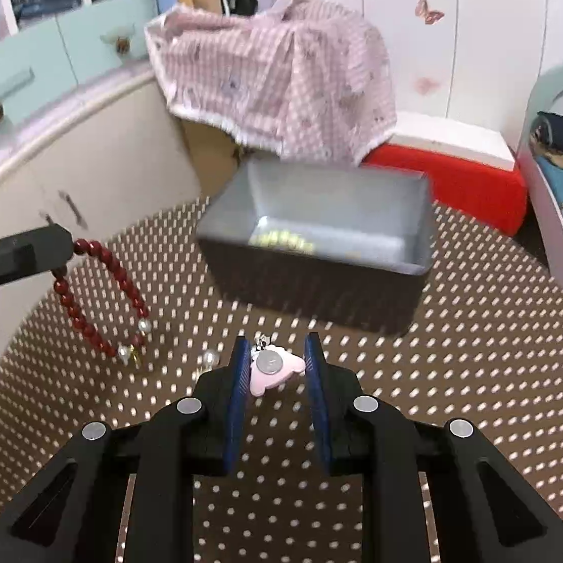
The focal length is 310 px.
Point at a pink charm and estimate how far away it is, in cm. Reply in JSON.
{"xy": [273, 363], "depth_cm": 11.9}
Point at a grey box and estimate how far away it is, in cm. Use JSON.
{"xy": [368, 222], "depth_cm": 24.9}
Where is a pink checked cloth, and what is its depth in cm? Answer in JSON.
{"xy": [295, 80], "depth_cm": 60.7}
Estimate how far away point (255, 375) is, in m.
0.12
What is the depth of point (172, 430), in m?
0.07
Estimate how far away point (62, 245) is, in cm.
10.8
